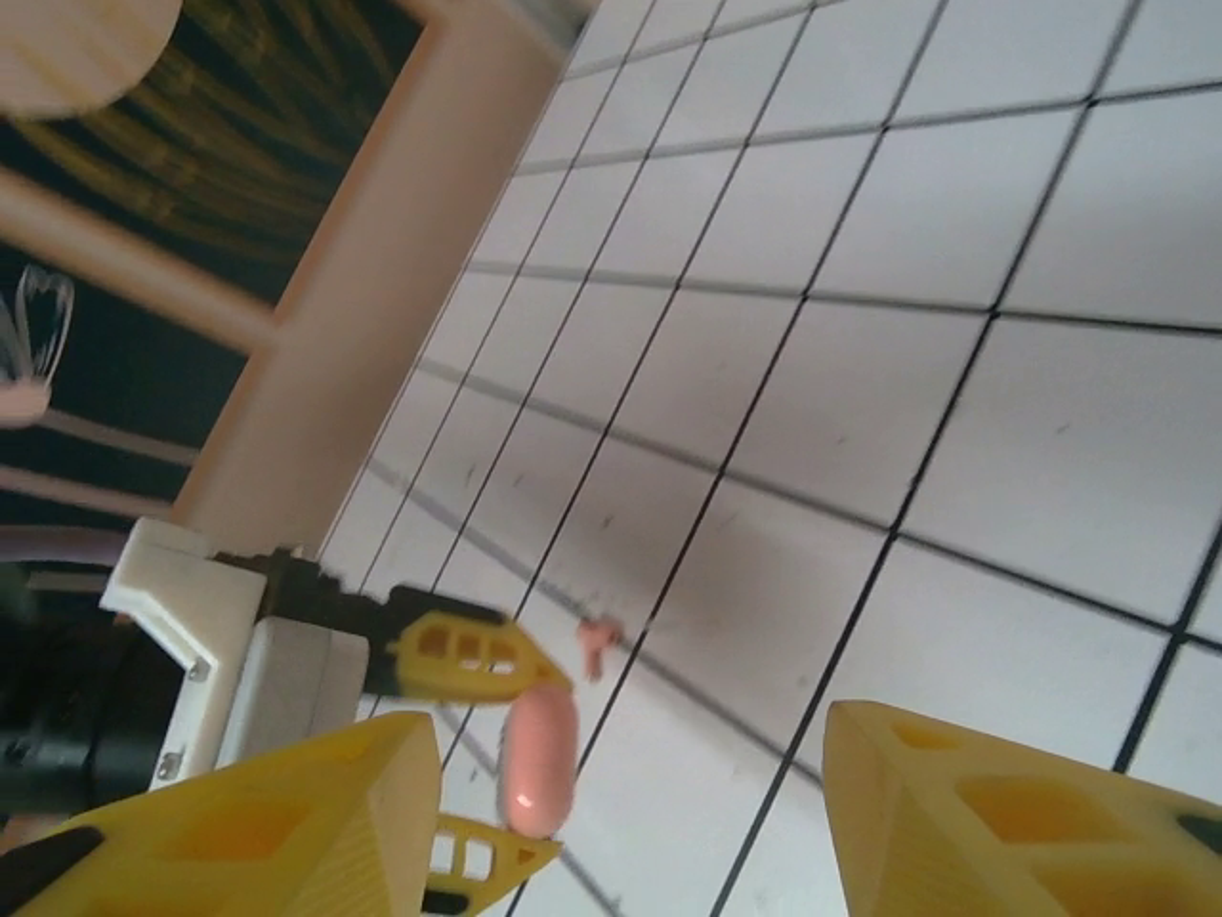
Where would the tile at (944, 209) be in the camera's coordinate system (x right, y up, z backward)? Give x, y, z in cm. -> (15.4, 11.9, -34.6)
